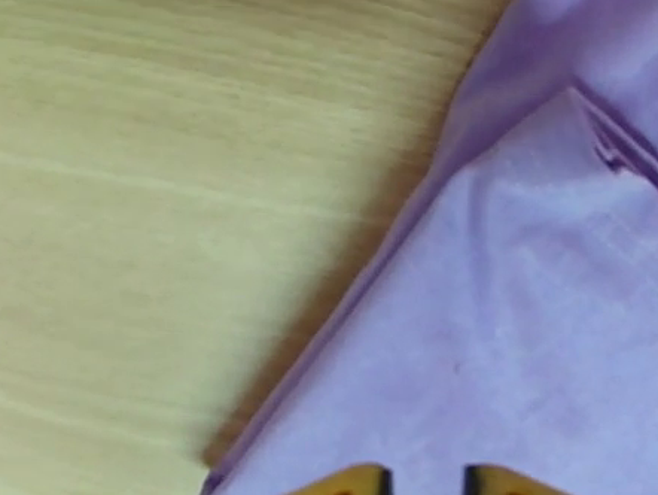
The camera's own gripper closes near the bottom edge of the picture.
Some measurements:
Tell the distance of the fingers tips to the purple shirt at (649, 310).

Approximately 0.121 meters

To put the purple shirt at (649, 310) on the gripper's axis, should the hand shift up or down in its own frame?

Down

